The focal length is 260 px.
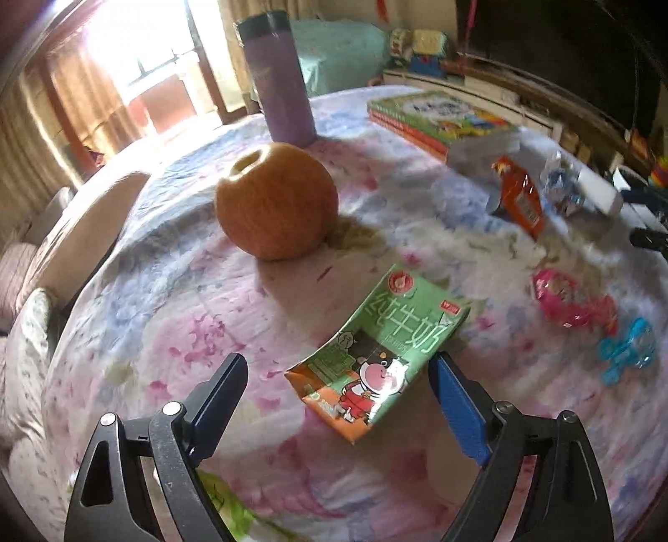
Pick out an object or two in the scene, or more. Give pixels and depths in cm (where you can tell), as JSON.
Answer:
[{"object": "worktop", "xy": [167, 292], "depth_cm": 21.1}, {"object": "flattened green milk carton", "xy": [378, 350]}]

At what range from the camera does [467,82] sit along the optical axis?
3.104 ft

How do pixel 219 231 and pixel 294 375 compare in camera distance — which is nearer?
pixel 294 375

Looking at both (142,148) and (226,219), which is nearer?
(226,219)

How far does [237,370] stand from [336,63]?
172.3 cm

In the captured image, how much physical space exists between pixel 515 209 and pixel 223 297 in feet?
0.812

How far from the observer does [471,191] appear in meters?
0.218

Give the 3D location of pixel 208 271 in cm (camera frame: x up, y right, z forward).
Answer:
(1.1, -11.5, 21.5)

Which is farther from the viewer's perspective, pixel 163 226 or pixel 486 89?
pixel 486 89

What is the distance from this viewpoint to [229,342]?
0.171 m

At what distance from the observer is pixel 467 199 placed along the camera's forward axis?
0.694ft

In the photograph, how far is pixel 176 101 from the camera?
2003 millimetres

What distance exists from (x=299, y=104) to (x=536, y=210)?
0.274 meters

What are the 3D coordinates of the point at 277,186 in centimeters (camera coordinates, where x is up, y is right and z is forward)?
(6.3, -3.8, 15.5)

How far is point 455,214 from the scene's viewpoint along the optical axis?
0.203 m

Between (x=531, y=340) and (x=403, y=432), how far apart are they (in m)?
0.103

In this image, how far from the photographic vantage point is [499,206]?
19.6 cm

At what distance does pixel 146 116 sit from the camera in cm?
188.6
